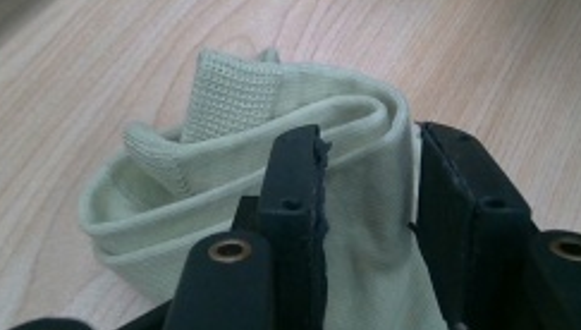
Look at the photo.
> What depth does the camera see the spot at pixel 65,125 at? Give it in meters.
roughly 0.147 meters
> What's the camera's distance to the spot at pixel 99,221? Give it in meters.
roughly 0.109 meters
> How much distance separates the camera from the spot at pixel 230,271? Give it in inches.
roughly 2.7 inches
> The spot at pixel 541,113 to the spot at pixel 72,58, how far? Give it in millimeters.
roughly 147 millimeters
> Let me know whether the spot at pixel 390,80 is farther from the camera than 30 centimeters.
no
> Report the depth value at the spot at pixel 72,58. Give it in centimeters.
roughly 15.3 centimeters
